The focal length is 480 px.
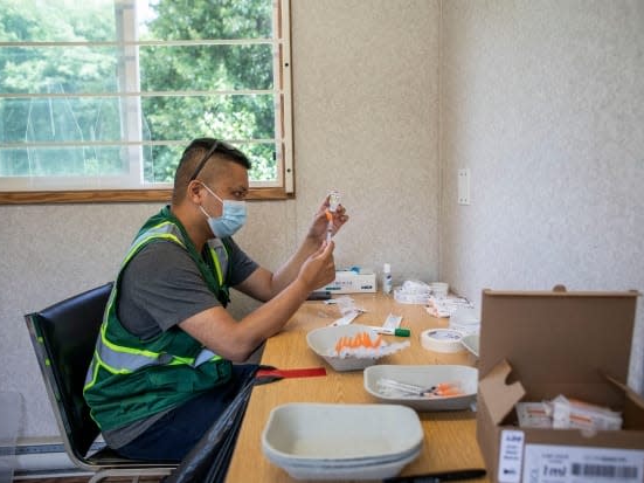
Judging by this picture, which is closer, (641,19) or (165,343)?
(641,19)

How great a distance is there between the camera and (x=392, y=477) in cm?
70

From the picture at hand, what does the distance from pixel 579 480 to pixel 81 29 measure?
2356mm

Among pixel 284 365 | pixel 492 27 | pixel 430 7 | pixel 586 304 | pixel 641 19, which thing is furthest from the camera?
pixel 430 7

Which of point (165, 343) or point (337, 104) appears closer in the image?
point (165, 343)

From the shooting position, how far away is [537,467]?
1.95 ft

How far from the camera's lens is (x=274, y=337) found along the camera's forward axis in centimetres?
145

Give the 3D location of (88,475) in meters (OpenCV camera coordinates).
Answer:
(-1.05, 1.05, 2.20)

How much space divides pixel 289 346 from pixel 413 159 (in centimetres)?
113

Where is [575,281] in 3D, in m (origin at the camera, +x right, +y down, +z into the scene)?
(0.54, 0.09, 1.03)

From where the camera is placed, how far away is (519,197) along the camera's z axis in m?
1.33

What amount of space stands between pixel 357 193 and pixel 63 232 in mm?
1280

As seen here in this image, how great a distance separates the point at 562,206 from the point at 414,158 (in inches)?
43.4

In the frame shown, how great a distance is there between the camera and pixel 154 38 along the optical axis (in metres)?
2.11

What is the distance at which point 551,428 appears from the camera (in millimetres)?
587

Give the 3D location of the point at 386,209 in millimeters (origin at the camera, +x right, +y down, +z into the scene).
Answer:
(287, -141, 2154)

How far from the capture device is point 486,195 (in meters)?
1.60

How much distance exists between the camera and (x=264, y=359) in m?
1.26

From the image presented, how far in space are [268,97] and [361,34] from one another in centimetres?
49

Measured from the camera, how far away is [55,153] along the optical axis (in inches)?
84.0

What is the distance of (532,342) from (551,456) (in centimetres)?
16

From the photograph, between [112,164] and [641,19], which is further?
[112,164]

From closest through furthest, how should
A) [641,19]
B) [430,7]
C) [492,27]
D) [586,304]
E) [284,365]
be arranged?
[586,304] → [641,19] → [284,365] → [492,27] → [430,7]
